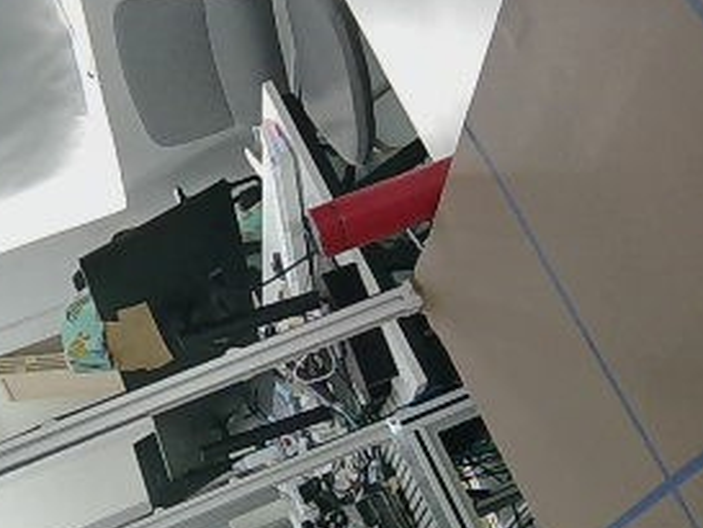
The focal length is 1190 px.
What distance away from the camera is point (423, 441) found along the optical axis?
6.786 feet

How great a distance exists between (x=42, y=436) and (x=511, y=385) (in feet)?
1.832

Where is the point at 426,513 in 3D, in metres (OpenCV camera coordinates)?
(0.132, 0.442, 2.098)

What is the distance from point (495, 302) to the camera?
4.247 ft

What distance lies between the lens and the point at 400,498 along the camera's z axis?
2204 millimetres

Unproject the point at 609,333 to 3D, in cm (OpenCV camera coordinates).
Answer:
(22.7, 6.2, 106.3)

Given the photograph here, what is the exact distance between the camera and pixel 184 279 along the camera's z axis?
2.376m

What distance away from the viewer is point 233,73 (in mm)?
3219

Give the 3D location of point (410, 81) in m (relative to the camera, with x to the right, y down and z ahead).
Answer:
(0.077, -0.241, 1.588)

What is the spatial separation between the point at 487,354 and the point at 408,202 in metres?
0.208

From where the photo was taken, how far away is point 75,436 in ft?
4.655

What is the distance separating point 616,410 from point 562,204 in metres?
0.204

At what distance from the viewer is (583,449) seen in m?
1.219

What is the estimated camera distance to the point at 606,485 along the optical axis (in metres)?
1.194

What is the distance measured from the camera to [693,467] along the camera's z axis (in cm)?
100.8
